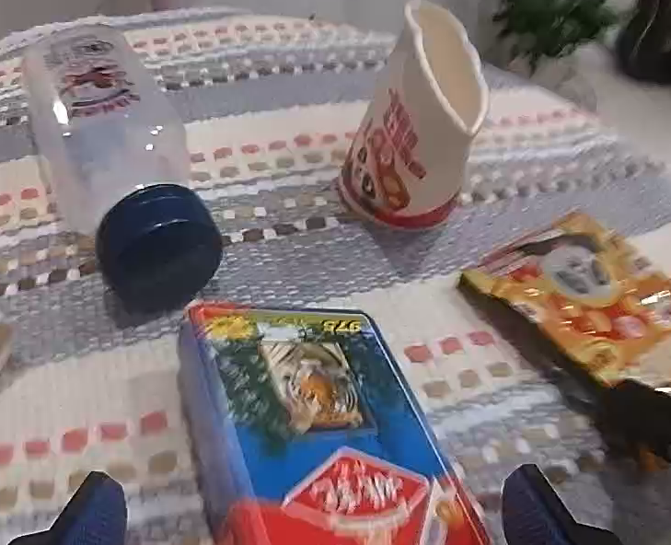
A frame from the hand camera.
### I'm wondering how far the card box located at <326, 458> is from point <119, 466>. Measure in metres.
0.071 m

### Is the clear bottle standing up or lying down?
The clear bottle is lying on its side with its cap on.

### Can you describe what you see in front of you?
Several objects are spread out on a woven cloth. There is a clear bottle with a dark blue cap, a paper cup, a shiny yellow-orange packet and a blue and red box with a picture of a tiger on it. Some greenery is visible in the background.

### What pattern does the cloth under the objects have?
It has woven stripes in grey and cream, with rows of small pink, tan and dark dashes.

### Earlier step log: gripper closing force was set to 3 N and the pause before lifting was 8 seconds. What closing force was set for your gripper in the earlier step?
3 N

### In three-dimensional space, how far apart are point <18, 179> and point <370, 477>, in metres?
0.214 m

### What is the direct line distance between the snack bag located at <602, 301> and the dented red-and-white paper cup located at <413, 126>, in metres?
0.093 m

